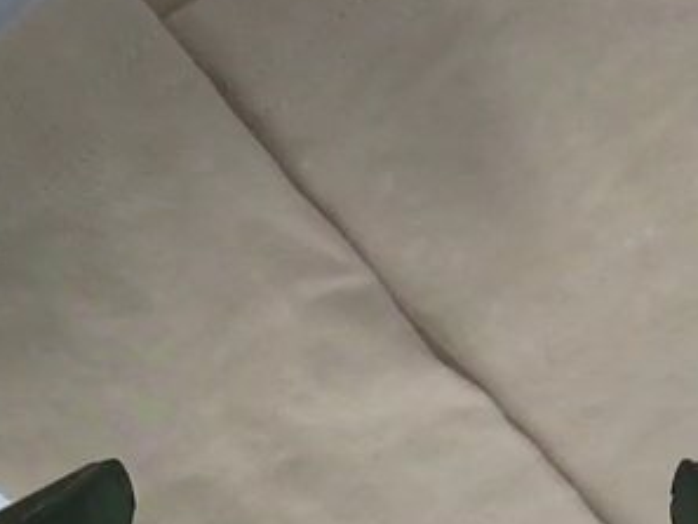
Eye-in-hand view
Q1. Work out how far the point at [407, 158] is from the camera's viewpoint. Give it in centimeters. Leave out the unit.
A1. 17.9

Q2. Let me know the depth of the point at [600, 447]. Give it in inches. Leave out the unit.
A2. 8.9

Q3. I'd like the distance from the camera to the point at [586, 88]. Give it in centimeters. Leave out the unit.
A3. 17.9

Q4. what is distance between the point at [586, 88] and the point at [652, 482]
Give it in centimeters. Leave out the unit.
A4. 11.3

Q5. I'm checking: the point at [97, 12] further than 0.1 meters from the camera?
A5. yes

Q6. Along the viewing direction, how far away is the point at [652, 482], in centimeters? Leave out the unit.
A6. 23.6

